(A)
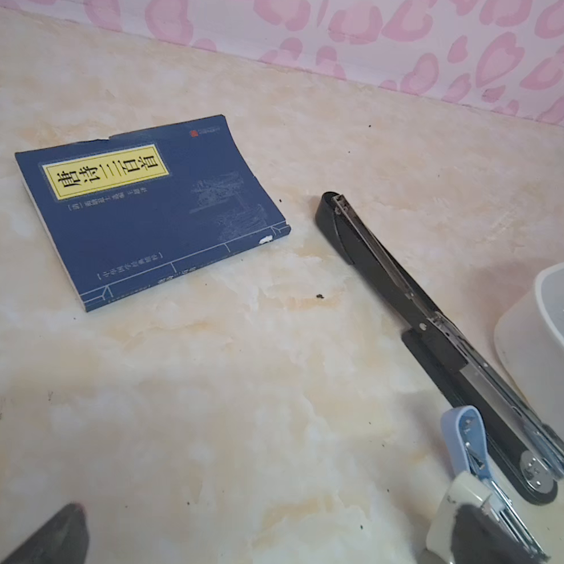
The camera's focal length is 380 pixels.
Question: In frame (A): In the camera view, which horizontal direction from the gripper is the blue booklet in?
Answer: left

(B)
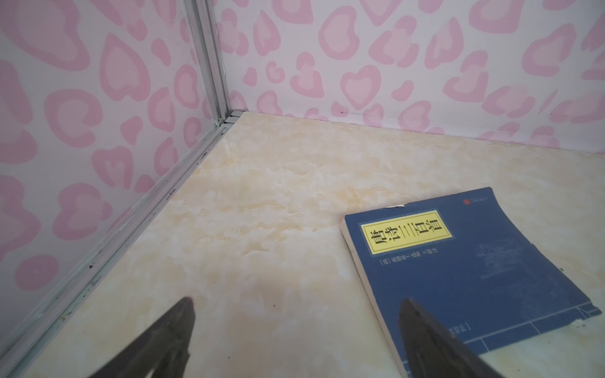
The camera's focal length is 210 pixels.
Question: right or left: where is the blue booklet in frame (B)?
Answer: right

